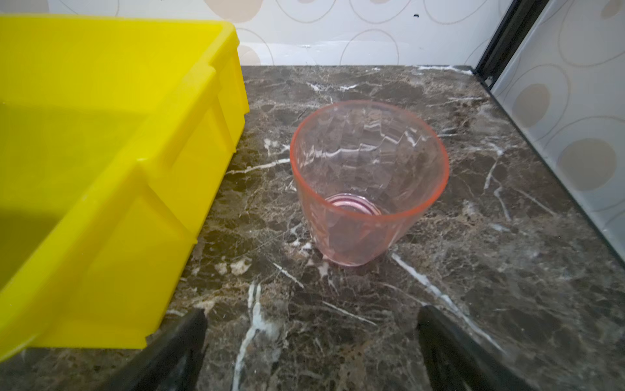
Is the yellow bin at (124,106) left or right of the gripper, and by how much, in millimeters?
228 millimeters to the left

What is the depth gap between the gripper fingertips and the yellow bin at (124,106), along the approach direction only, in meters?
0.227 meters

